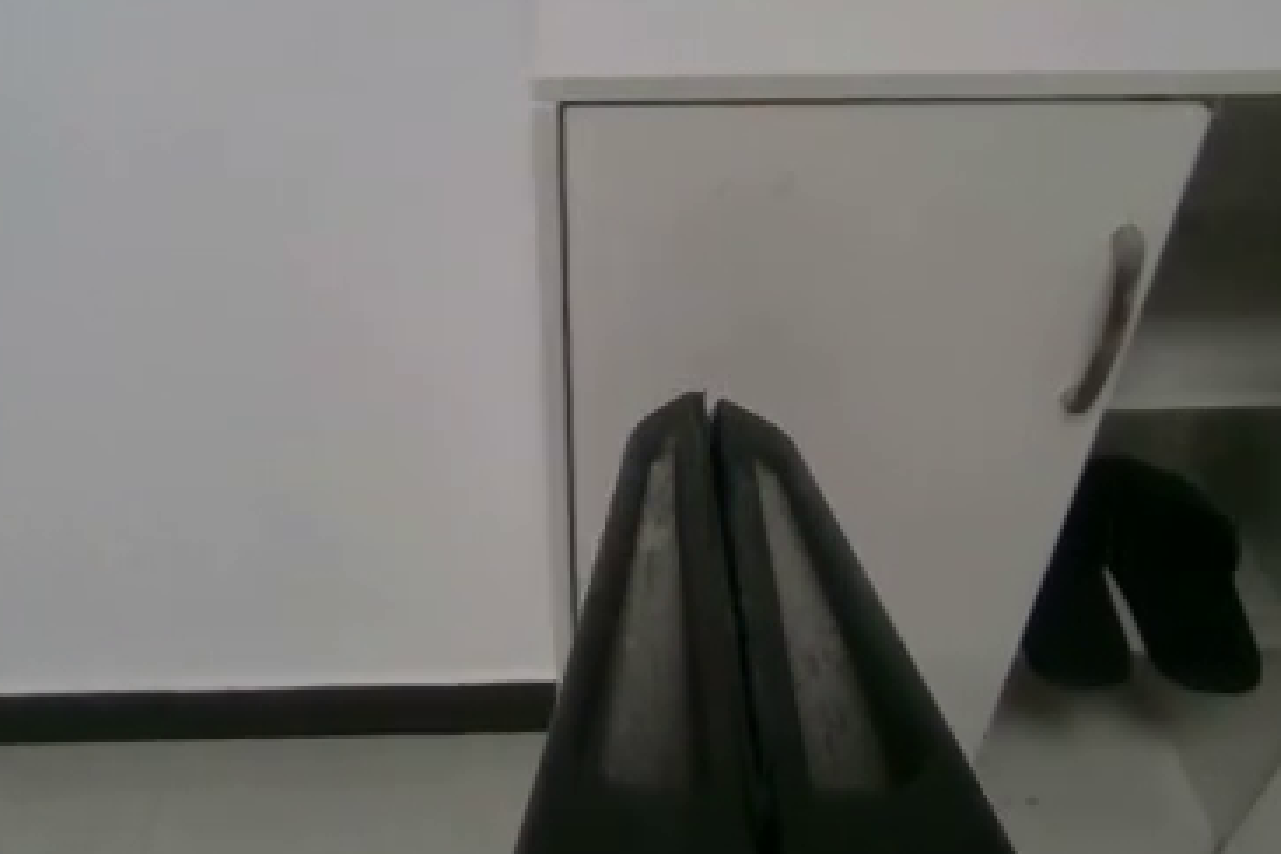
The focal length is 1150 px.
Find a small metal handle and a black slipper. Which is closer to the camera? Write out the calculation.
Small metal handle: pixel (1128, 246), depth ≈ 42.2 cm
Black slipper: pixel (1174, 544), depth ≈ 73.4 cm
Depths: 42.2 < 73.4
Closer: small metal handle
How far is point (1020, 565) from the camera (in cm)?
54.6
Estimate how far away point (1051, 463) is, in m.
0.502
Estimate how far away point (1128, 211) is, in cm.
41.9
